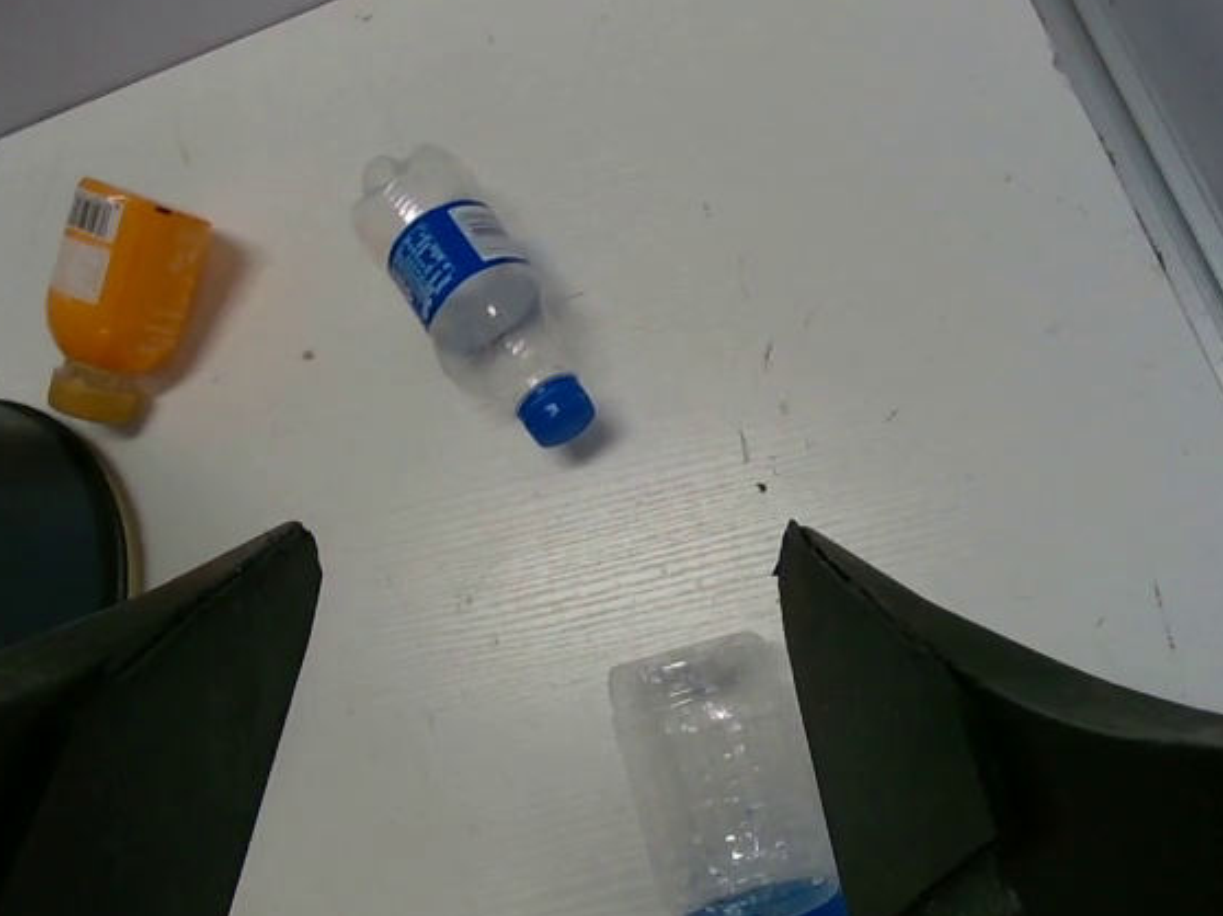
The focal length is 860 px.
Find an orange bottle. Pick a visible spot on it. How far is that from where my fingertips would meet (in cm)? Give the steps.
Where the fingertips would meet: pixel (547, 547), depth ≈ 14.9 cm
Orange bottle: pixel (119, 285), depth ≈ 41.4 cm
Ahead = object depth − fingertip depth = 41.4 − 14.9 = 26.5 cm
Right of the fingertips ≈ -21.9 cm
Down from the fingertips ≈ -9.7 cm
Total distance = √(ahead² + right² + down²) = √(26.5² + (-21.9)² + (-9.7)²) = 35.7 cm
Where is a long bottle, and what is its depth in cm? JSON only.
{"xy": [737, 811], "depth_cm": 34.0}
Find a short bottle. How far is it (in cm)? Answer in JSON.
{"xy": [470, 285], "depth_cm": 36.8}
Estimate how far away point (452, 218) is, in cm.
37.7
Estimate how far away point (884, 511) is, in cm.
35.9
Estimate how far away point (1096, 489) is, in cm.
34.0
